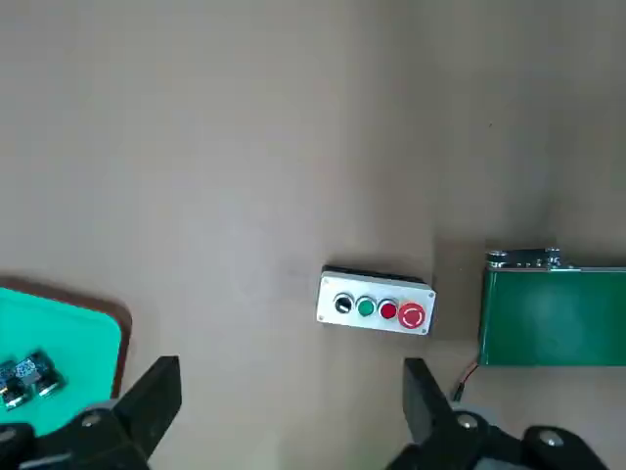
From the viewpoint of this photo, the red button at (x=412, y=315) is 548 mm away.
To line up with the red button at (x=412, y=315), the gripper must shift right.
The distance from the fingertips to the green button at (x=366, y=307) is 409 mm.
